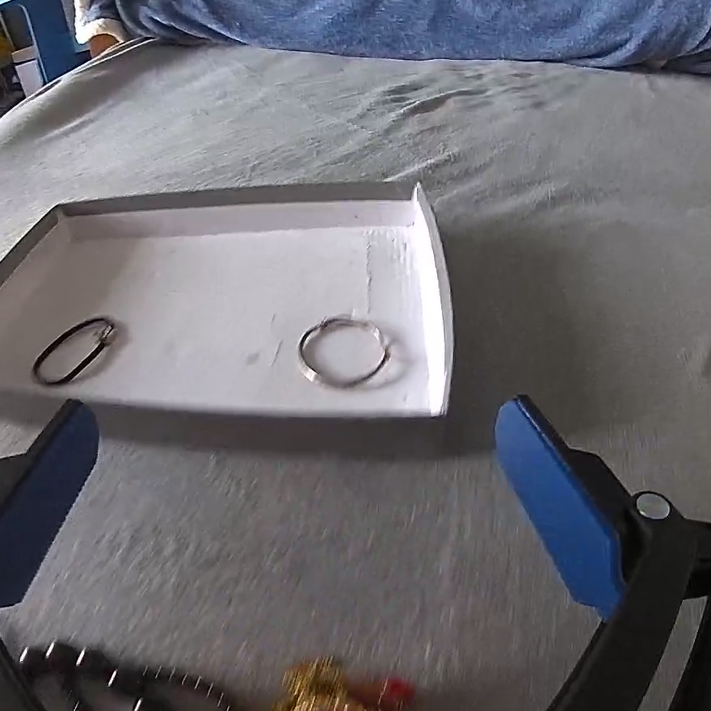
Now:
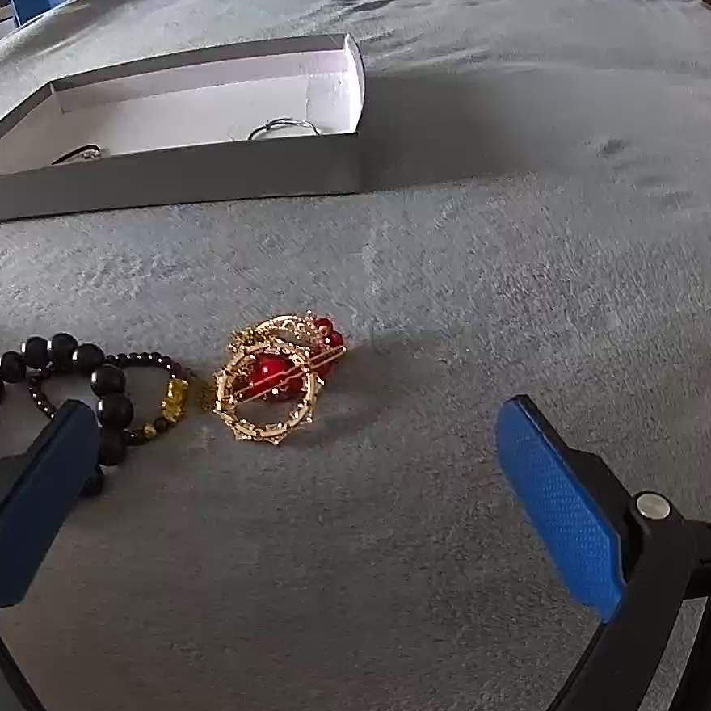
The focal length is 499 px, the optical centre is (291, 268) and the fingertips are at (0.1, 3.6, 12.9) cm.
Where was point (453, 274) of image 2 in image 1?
[538, 591]
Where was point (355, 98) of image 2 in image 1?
[431, 300]
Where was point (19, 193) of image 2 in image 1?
[20, 405]
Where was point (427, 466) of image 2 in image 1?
out of view
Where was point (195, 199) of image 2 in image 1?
[237, 446]
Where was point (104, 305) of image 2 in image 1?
[136, 594]
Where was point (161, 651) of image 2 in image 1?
out of view
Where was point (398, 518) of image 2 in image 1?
out of view
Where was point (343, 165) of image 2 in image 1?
[423, 430]
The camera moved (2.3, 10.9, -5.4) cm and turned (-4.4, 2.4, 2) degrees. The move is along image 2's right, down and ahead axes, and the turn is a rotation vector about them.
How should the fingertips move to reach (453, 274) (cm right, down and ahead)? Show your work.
Match in image 1: (538, 591)
Lens distortion: too large to triangulate
Estimated depth ≈ 21.5 cm
Right of the camera ≈ 7.2 cm
Down from the camera ≈ 0.3 cm
From the fingertips = (right, down, depth) − fingertips = (7.2, 0.3, 21.5) − (0.1, 3.6, 12.9) = (7.1, -3.3, 8.6) cm
Is that point where the fingertips would close? no
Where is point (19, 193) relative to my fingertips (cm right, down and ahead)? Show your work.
Match in image 1: (20, 405)
Lens distortion: too large to triangulate
Estimated depth ≈ 28.4 cm
Right of the camera ≈ -17.5 cm
Down from the camera ≈ -4.8 cm
From the fingertips = (right, down, depth) − fingertips = (-17.5, -4.8, 28.4) − (0.1, 3.6, 12.9) = (-17.6, -8.4, 15.5) cm
Is that point where the fingertips would close? no
